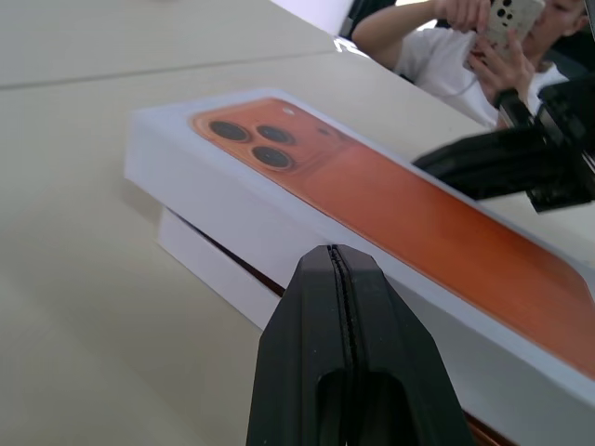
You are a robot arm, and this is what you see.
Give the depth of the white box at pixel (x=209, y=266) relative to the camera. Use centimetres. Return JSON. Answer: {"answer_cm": 13.4}
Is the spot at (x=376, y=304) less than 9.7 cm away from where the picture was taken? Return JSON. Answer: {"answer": true}
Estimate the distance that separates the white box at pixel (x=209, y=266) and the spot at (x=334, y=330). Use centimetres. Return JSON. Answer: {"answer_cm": 8.0}
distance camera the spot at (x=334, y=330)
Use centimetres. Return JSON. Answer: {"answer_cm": 6.4}
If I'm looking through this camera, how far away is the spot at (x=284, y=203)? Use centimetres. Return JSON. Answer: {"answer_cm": 11.0}
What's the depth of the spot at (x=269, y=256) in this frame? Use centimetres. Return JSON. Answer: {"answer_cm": 11.6}
